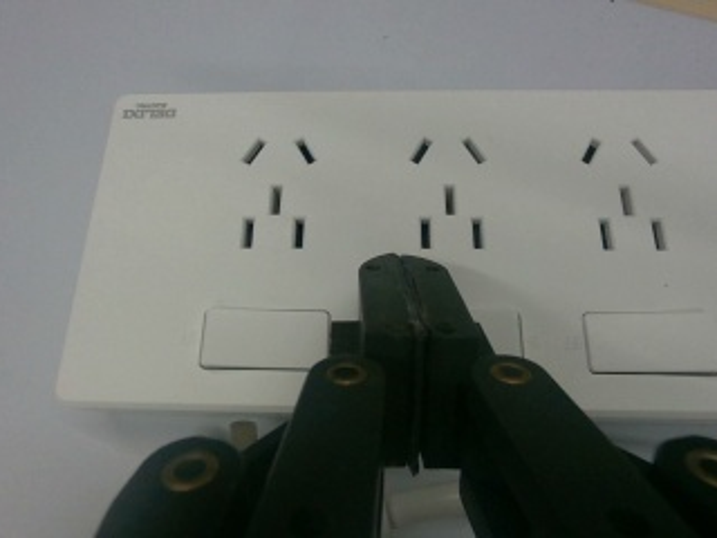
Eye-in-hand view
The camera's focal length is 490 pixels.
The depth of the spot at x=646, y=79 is 16 cm.
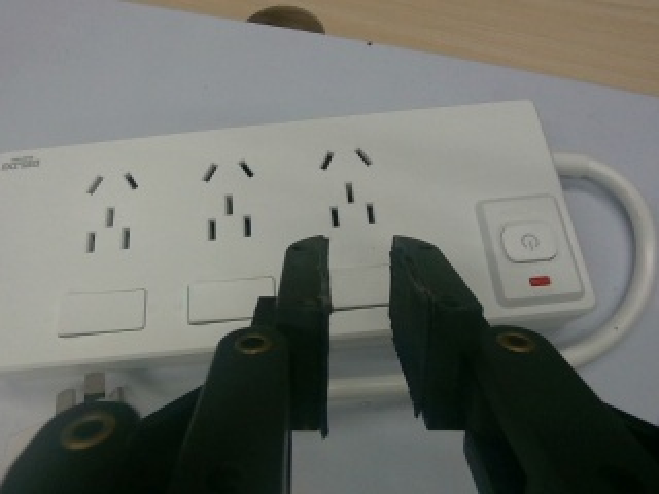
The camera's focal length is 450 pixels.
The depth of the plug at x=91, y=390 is 15 cm.
